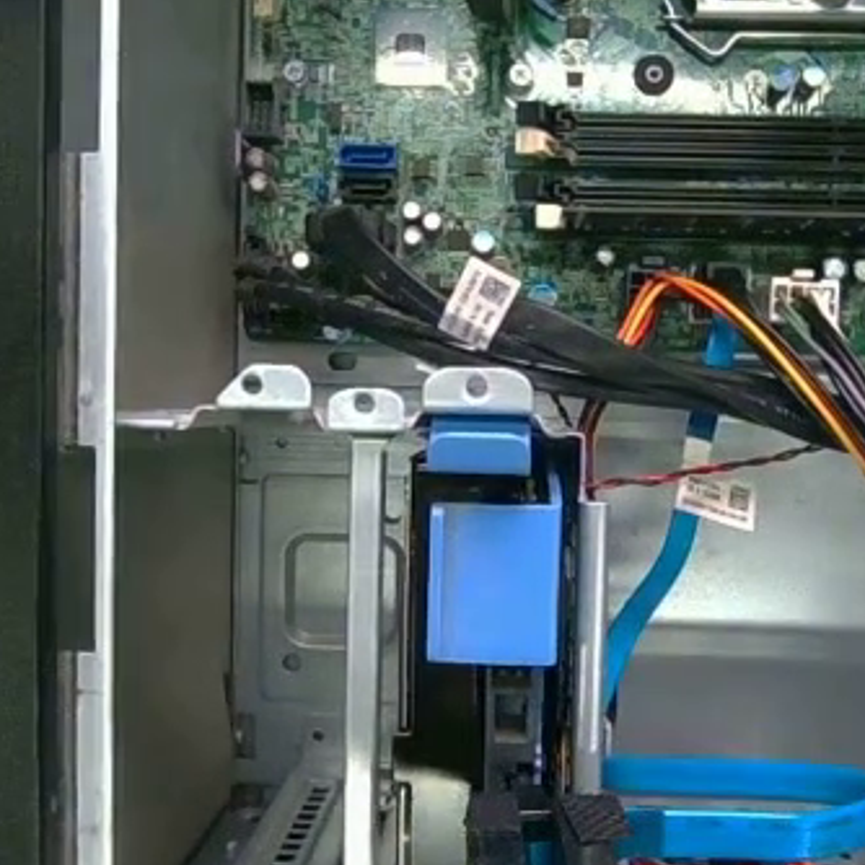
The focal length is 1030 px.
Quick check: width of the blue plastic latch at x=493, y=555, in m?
0.02 meters
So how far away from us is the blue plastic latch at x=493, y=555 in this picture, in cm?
17 centimeters
